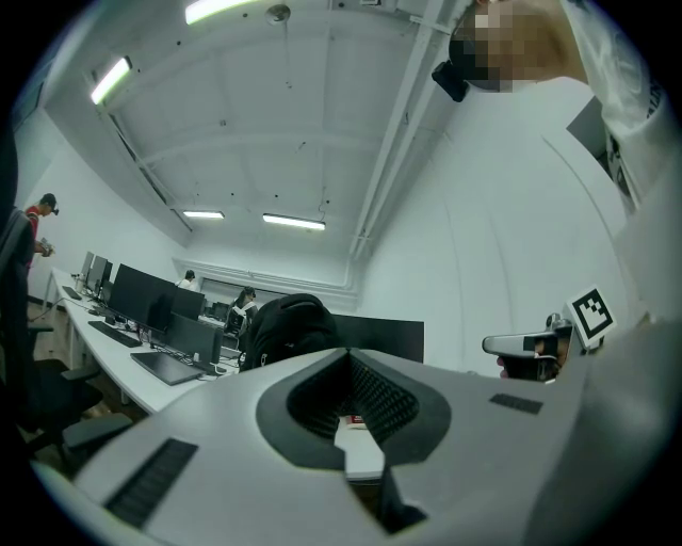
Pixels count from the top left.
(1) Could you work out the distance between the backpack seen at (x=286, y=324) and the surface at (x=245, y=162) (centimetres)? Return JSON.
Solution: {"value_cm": 288.4}
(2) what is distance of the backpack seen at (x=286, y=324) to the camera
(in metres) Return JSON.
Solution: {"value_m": 0.443}
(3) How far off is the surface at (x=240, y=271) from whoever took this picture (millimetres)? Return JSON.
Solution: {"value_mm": 3290}
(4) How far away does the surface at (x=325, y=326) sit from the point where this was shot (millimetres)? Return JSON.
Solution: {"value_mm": 512}
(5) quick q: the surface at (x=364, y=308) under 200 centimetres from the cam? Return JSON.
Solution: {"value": false}
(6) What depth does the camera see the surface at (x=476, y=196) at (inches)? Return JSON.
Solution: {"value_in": 30.0}
